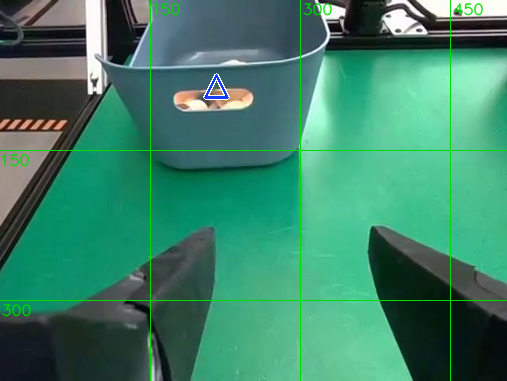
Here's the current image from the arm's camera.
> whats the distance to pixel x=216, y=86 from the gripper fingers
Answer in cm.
17.8 centimeters
